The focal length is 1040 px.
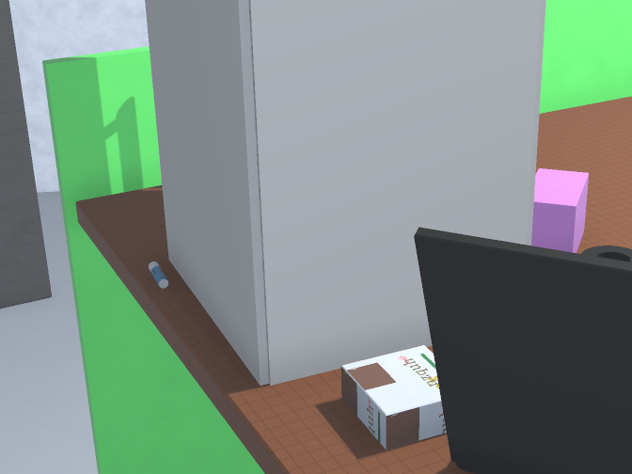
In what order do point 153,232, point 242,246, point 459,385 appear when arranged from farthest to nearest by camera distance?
point 153,232 > point 242,246 > point 459,385

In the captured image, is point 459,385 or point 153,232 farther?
point 153,232

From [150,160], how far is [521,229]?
0.55 metres

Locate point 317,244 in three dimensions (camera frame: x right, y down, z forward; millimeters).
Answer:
(1, 6, 814)

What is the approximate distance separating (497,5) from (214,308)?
36.1 centimetres

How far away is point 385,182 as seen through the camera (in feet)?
2.69

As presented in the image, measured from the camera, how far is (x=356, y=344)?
865mm

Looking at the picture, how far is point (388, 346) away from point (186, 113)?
267 mm

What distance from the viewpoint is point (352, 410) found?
2.653 feet

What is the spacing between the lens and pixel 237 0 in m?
0.72

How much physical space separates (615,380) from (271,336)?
309 mm

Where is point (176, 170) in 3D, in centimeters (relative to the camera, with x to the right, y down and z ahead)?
(-13.1, -6.2, 97.6)

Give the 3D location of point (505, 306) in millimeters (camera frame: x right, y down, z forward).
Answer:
(109, 40, 597)

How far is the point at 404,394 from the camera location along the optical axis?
2.530 ft

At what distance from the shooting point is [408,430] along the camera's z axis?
76.1 centimetres

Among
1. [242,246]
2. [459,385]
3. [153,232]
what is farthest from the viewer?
[153,232]

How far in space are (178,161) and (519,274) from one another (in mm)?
465

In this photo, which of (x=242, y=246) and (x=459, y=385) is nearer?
(x=459, y=385)

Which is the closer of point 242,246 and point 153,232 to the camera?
point 242,246

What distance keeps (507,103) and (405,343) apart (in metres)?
0.22

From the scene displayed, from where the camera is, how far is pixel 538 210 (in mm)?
1019

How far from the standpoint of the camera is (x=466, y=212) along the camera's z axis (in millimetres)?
861

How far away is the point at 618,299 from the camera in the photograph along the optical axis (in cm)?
55.5
